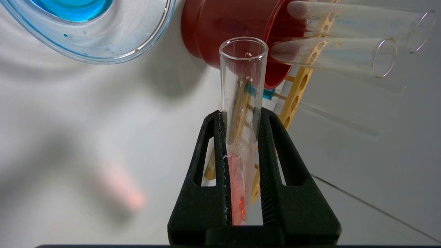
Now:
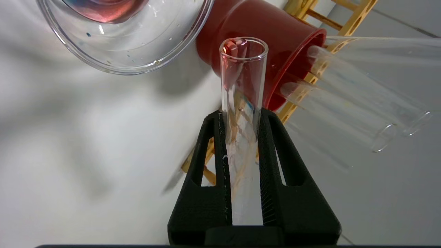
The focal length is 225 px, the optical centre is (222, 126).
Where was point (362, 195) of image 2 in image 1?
[406, 171]
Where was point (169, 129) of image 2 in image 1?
[179, 132]
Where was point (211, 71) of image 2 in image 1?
[207, 67]
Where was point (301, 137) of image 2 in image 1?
[323, 123]
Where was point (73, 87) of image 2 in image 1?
[69, 95]
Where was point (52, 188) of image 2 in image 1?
[72, 202]
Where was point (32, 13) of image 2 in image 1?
[13, 24]
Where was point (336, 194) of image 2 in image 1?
[376, 176]
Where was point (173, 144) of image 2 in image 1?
[188, 148]
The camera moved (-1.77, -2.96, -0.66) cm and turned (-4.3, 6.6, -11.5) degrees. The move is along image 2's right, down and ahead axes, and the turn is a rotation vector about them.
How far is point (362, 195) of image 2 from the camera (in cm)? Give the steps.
Same point in image 1: (406, 171)
Lens distortion: small
With the camera's turn undone = (406, 171) rotated by (4.3, -6.6, 11.5) degrees = (354, 181)
Shift in y = 181 - 195 = -14 px
Pixels from centre = 181 - 126 = 55 px
Depth = (focal length * move down - pixels from centre * move ahead) / shift = (225 * (-2.96) - 55 * (-0.66)) / (-14) = (-666 - (-36.3)) / (-14) = -629.7 / (-14) = 45.0 cm
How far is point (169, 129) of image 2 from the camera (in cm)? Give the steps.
Same point in image 1: (179, 132)
Lens distortion: small
With the camera's turn undone = (179, 132) rotated by (4.3, -6.6, 11.5) degrees = (153, 103)
Shift in y = 103 - 129 = -26 px
Pixels from centre = 103 - 126 = -23 px
Depth = (focal length * move down - pixels from centre * move ahead) / shift = (225 * (-2.96) - (-23) * (-0.66)) / (-26) = (-666 - 15.18) / (-26) = -681.18 / (-26) = 26.2 cm
